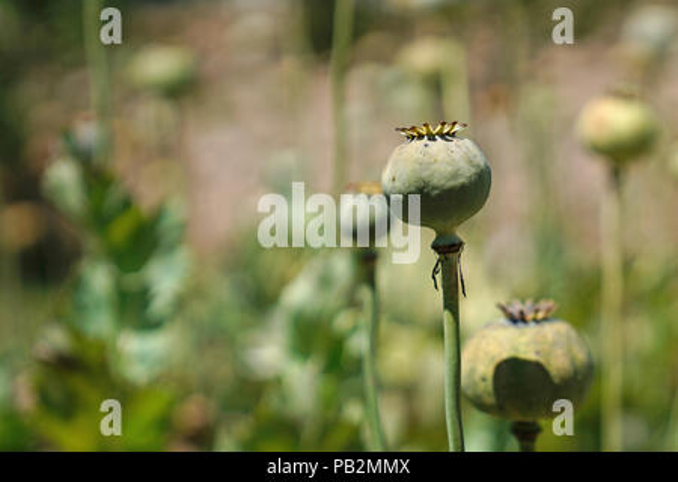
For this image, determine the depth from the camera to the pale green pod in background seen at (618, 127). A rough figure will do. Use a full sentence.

The pale green pod in background seen at (618, 127) sits 76 cm from the camera.

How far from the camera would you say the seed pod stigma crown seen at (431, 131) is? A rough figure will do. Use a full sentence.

The distance from the camera to the seed pod stigma crown seen at (431, 131) is 52 cm.

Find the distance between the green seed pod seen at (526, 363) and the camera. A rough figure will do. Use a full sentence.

The photo places the green seed pod seen at (526, 363) at a depth of 55 cm.

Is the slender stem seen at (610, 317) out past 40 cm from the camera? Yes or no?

Yes

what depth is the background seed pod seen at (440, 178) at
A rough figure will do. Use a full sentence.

The camera sees the background seed pod seen at (440, 178) at a depth of 50 cm.

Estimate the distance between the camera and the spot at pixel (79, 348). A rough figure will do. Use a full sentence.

The distance between the lens and the spot at pixel (79, 348) is 77 cm.

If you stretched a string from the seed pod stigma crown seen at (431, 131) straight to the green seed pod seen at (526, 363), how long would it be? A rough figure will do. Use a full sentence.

Going straight from the seed pod stigma crown seen at (431, 131) to the green seed pod seen at (526, 363) covers 10 cm.

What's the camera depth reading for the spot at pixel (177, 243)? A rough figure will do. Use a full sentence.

In camera coordinates, the spot at pixel (177, 243) has a depth of 87 cm.

